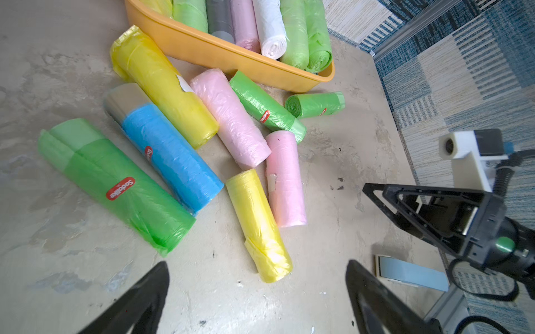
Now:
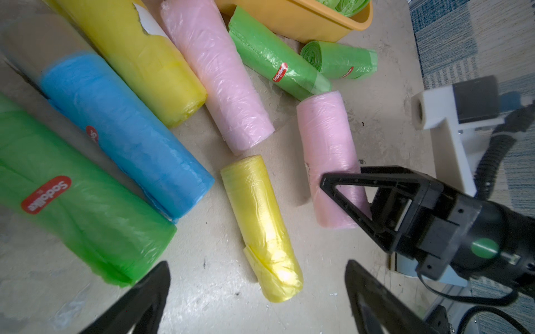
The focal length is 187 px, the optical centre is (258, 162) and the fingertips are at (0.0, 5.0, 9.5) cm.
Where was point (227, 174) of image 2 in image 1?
[231, 182]
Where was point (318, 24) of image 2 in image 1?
[294, 79]
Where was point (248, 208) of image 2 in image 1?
[247, 207]
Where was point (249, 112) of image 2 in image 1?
[253, 141]
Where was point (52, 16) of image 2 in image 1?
[133, 84]
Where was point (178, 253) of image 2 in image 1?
[194, 243]
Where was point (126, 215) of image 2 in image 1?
[164, 204]
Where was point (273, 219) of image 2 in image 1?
[265, 215]
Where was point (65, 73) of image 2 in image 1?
[138, 115]
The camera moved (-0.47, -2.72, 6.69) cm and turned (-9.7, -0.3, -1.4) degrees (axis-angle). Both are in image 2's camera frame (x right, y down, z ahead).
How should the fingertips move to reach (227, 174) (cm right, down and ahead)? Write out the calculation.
Match in image 1: (231, 182)
Lens distortion: small
With the camera's turn undone = (231, 182) rotated by (9.7, 0.3, 1.4) degrees = (232, 150)
Parallax in y = 150 − 174 = -24 px
Pixels from centre = 150 − 162 = -12 px
Depth = (focal length × move down − pixels from centre × move ahead) / parallax = (187 × (-2.72) − (-12) × 6.69) / (-24) = (-508.64 − (-80.28)) / (-24) = -428.36 / (-24) = 17.8 cm
Right of the camera = (x − centre x) × depth / focal length = (227 − 258) × 17.8 / 187 = -3.0 cm
Down from the camera = (y − centre y) × depth / focal length = (174 − 162) × 17.8 / 187 = 1.1 cm
From the fingertips = (right, down, depth) − fingertips = (-3.0, 1.1, 17.8) − (0.0, 5.0, 9.5) = (-3.0, -3.9, 8.3) cm
Would closing now pinch that exact spot? no
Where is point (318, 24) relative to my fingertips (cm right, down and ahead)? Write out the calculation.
Match in image 1: (294, 79)
Lens distortion: small
With the camera's turn undone = (294, 79) rotated by (9.7, 0.3, 1.4) degrees = (301, 39)
Parallax in x = 301 − 318 = -17 px
Pixels from centre = 301 − 258 = 43 px
Depth = (focal length × move right − pixels from centre × move ahead) / parallax = (187 × (-0.47) − 43 × 6.69) / (-17) = (-87.89 − 287.67) / (-17) = -375.56 / (-17) = 22.1 cm
Right of the camera ≈ 7.1 cm
Down from the camera ≈ -15.3 cm
From the fingertips = (right, down, depth) − fingertips = (7.1, -15.3, 22.1) − (0.0, 5.0, 9.5) = (7.1, -20.3, 12.6) cm
Would closing now pinch that exact spot? no
